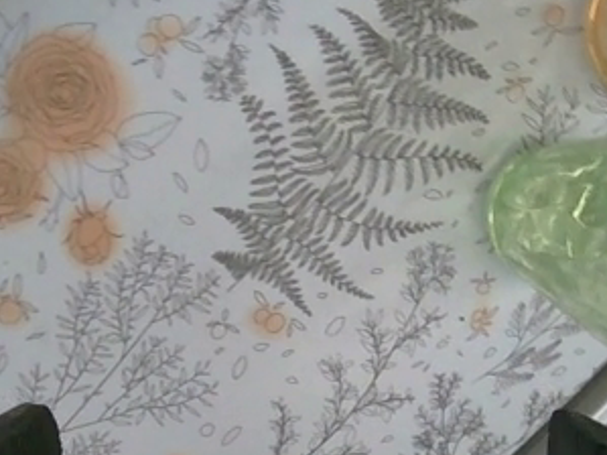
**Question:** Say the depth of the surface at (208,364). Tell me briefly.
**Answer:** The camera is 13.3 inches from the surface at (208,364).

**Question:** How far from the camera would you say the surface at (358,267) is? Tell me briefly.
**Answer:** It's roughly 13.5 inches from the lens.

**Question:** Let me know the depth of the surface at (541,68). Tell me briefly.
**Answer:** 13.6 inches.

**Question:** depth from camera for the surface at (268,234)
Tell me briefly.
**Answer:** I'd estimate 13.2 inches.

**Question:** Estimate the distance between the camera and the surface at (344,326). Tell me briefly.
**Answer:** The camera is 13.7 inches from the surface at (344,326).

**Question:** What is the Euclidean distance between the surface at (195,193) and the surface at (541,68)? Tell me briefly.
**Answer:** It's about 6.1 inches.

